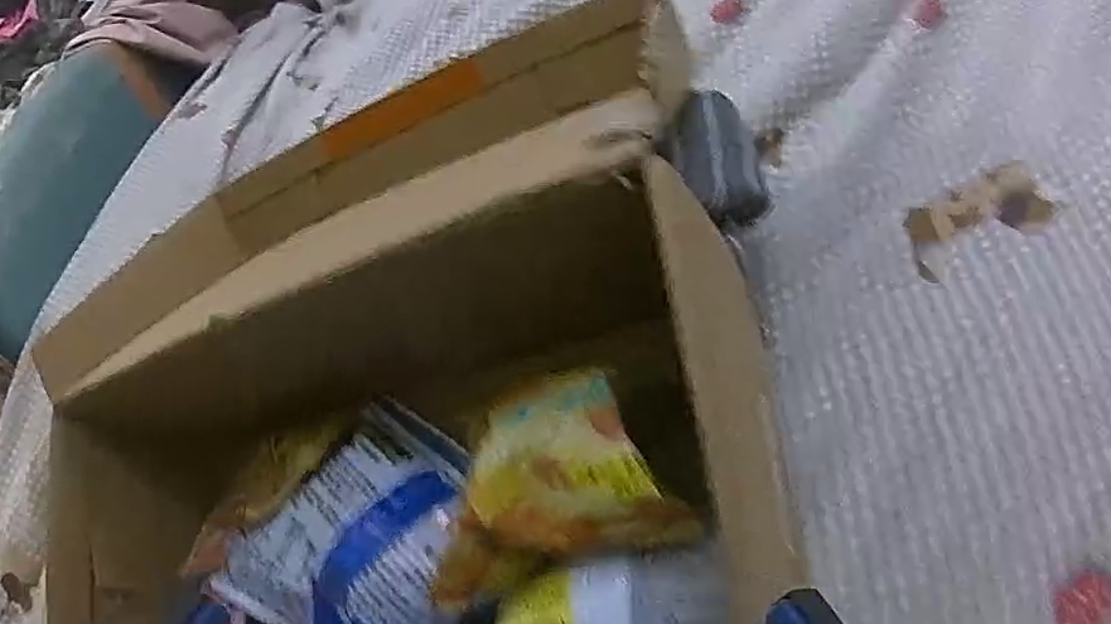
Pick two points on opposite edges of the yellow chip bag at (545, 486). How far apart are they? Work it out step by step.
True size ≈ 5.5 cm
Opposite edges: (518, 390), (568, 562)
Apparent size = √((568 − 518)² + (562 − 390)²) = 179 px
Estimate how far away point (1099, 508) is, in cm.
19.0
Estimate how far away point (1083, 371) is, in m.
0.212
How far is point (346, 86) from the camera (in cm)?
63.0
